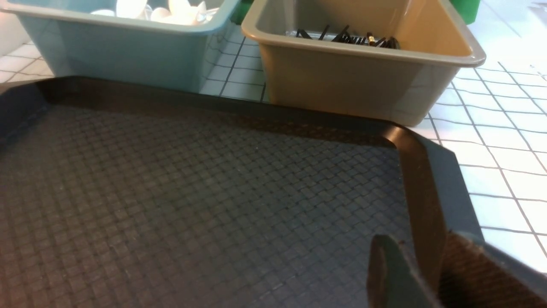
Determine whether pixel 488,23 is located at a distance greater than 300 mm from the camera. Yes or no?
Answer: Yes
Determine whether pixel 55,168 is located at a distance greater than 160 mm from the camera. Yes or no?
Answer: Yes
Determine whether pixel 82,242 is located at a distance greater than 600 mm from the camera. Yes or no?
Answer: No
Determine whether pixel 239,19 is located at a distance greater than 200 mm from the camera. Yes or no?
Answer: Yes
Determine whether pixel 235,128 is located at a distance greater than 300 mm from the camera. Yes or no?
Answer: Yes
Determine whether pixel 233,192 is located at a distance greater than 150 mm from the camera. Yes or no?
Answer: Yes
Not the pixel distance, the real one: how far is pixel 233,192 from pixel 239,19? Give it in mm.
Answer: Approximately 360 mm
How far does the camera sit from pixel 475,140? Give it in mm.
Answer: Approximately 411 mm
